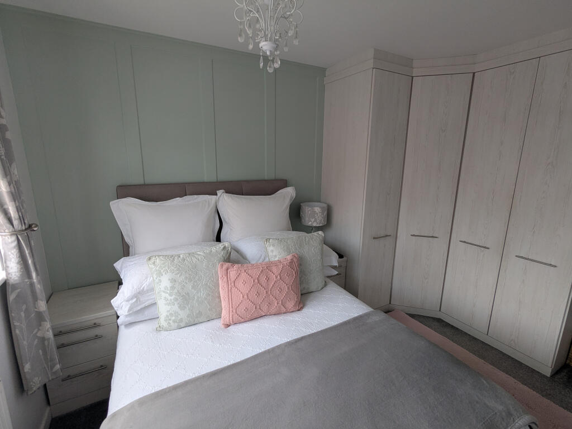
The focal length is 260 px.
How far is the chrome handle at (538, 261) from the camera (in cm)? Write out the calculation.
Edges: (515, 256), (557, 267)
Real size ≈ 32.0 cm
Size in the image = √((557 - 515)² + (267 - 256)²) = 43 px
Distance = focal length × real size / size in the image = 260 × 32.0 / 43 = 193.5 cm
